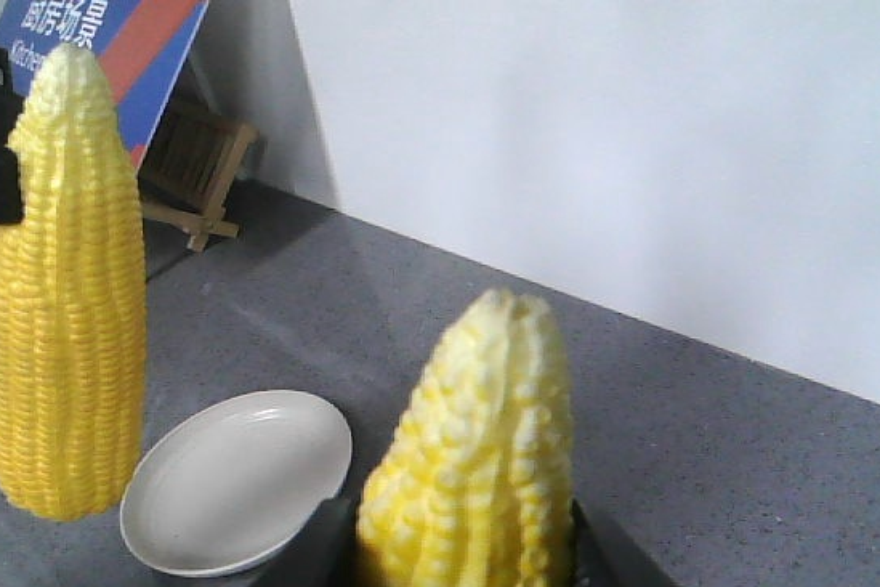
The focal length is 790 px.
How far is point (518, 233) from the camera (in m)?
0.797
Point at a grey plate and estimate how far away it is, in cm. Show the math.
Position in the image: (239, 477)
Opposite edges: (149, 566), (319, 396)
Apparent span = sqrt((319 - 149)**2 + (566 - 396)**2) = 240 px
True span ~ 20.1 cm
Distance = focal length * true span / apparent span = 790 * 20.1 / 240 = 66.2 cm
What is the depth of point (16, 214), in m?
0.247
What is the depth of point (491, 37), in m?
0.703
